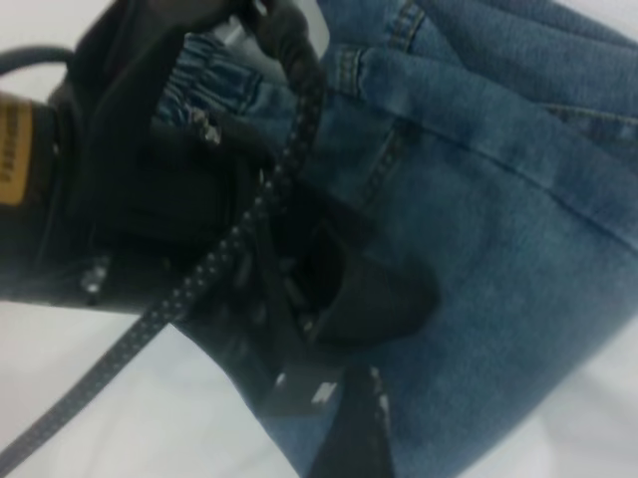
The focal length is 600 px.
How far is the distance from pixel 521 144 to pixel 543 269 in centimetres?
5.1

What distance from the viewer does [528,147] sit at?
0.804 feet

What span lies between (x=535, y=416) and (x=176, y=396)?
0.598 feet

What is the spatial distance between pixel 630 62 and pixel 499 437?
0.157 meters

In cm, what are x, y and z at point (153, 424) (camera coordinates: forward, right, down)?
(33.2, -8.7, 9.8)

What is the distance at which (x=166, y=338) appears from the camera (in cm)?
33.7

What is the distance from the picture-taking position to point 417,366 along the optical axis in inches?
9.86

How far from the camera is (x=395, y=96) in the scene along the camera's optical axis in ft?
0.902

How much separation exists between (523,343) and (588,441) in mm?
43

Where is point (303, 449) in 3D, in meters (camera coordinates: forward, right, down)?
(0.272, -0.005, 0.092)

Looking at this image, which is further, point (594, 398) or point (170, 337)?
point (170, 337)

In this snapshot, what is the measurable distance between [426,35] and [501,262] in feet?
0.361

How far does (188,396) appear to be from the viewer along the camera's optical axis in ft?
1.059

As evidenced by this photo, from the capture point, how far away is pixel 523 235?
24.1 centimetres

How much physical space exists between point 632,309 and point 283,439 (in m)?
0.155

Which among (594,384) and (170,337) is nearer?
(594,384)

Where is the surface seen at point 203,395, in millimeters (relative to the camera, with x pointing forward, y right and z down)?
(319, -57, 79)

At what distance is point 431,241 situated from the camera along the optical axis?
26.0 cm

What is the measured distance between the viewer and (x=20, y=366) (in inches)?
15.34

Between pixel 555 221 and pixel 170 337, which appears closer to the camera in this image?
pixel 555 221

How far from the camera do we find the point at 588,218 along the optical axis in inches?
9.16
